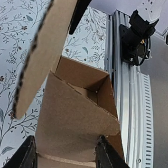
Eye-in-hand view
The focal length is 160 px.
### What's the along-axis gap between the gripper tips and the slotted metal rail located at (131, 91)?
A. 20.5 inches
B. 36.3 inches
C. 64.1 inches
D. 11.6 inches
D.

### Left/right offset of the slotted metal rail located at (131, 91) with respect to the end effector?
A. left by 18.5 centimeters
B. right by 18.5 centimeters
B.

